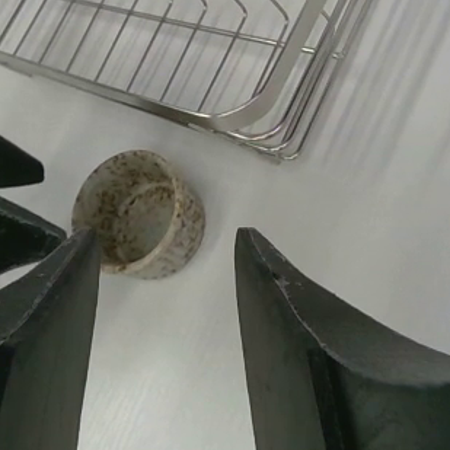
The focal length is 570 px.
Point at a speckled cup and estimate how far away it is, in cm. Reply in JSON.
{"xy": [137, 201], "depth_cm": 36.0}
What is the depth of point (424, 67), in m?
0.31
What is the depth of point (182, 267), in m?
0.33
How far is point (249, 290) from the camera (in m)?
0.12
